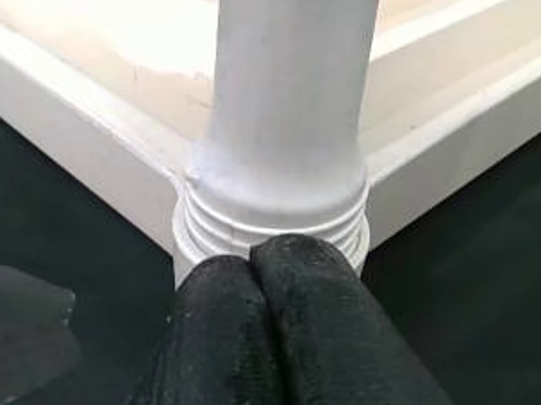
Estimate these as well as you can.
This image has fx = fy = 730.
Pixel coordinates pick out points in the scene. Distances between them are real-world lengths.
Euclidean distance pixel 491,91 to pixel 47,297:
153 mm
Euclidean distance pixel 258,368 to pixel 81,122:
173 mm
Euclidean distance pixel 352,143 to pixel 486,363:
74 mm
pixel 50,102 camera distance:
236 mm
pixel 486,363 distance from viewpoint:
195 mm
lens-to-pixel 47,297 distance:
198 mm
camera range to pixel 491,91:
241 mm
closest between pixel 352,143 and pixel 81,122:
pixel 352,143
